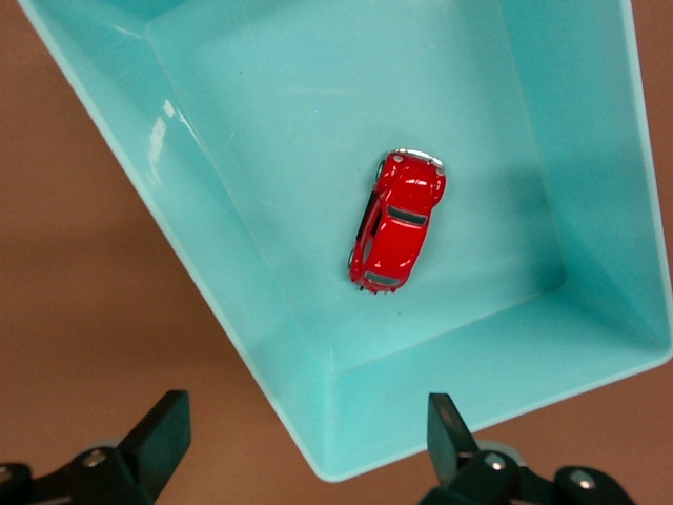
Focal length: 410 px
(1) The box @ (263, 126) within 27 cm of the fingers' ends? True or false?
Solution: true
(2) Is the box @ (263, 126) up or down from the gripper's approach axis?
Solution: up
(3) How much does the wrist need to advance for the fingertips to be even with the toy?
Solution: roughly 12.1 cm
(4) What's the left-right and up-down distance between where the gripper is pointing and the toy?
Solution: 5.1 cm right; 6.8 cm up
